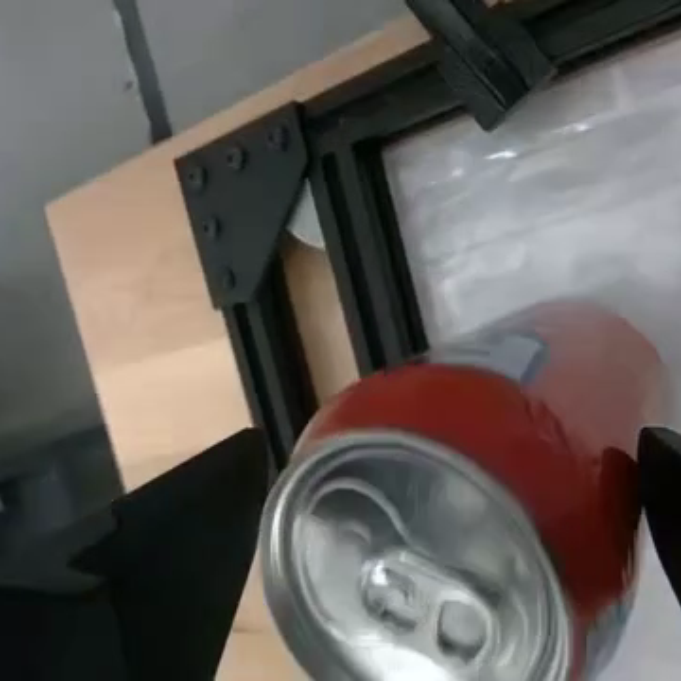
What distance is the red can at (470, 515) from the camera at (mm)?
90 mm

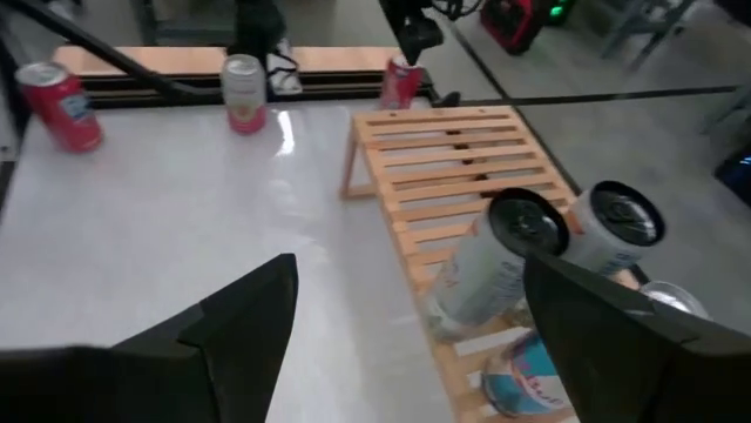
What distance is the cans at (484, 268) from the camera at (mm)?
244 mm

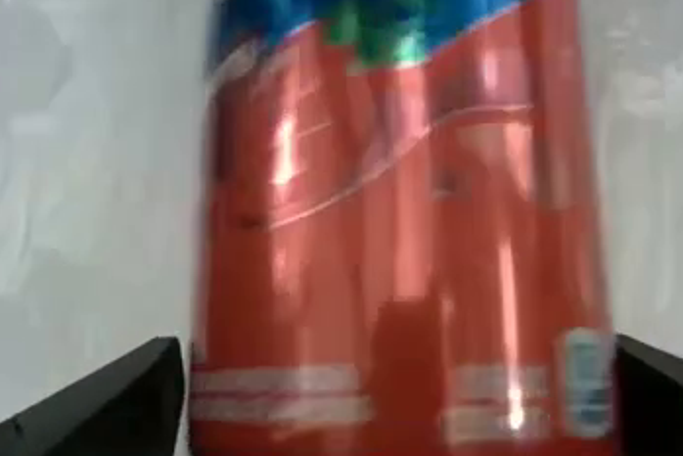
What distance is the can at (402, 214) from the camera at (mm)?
78 mm

